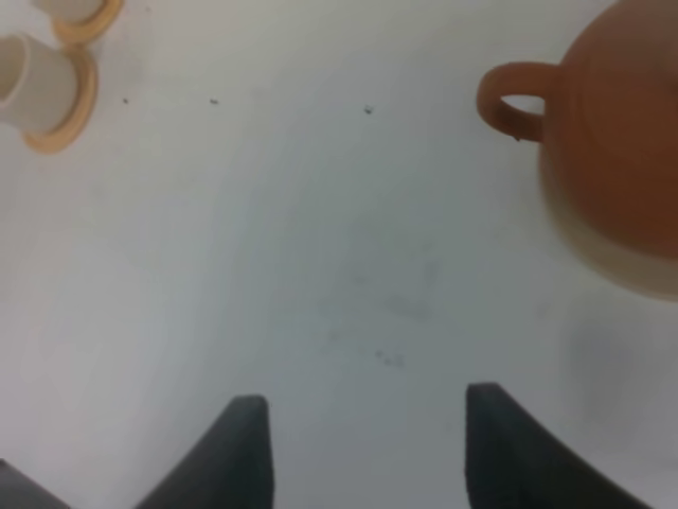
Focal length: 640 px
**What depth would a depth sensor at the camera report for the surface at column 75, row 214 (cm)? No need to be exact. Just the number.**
39

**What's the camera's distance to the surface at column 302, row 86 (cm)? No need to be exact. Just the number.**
32

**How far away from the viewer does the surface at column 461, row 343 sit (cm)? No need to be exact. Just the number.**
26

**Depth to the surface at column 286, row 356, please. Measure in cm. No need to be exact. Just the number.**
29

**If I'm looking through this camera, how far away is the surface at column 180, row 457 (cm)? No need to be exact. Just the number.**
31

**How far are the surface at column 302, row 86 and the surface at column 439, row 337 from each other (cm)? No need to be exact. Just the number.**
15

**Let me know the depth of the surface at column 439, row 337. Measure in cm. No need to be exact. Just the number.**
26

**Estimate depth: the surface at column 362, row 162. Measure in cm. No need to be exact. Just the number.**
30

